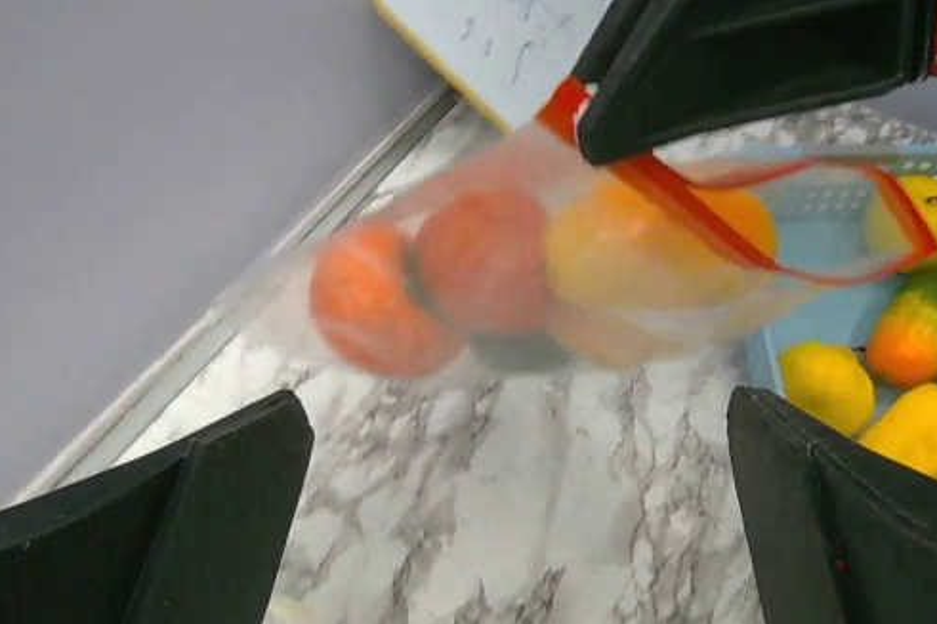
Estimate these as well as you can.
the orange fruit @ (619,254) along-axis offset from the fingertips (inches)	3
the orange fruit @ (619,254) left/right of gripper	right
